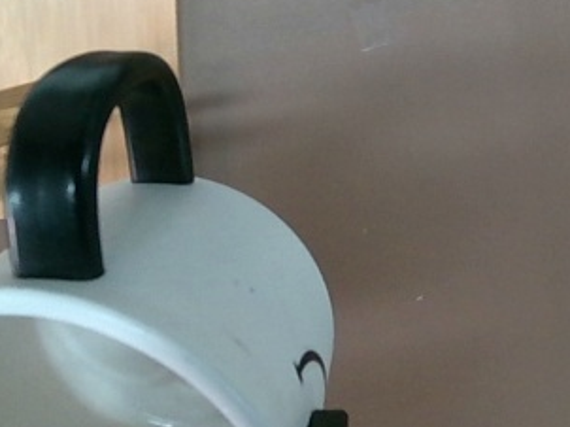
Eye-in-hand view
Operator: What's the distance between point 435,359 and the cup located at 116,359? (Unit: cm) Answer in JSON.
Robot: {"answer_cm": 35.7}
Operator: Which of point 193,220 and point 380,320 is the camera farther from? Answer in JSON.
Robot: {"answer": "point 380,320"}
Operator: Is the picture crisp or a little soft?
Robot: A little soft and grainy
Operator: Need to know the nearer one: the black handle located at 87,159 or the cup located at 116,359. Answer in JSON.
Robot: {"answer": "black handle"}
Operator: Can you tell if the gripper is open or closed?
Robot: No, not enough of the gripper can be seen to tell whether it is open or closed.
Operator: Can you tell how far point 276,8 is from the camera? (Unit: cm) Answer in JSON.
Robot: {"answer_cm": 46.9}
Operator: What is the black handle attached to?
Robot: The black handle is attached to the side of a white cup.
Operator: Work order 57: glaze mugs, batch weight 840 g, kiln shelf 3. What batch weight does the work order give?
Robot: The work order gives a batch weight of 840 g.
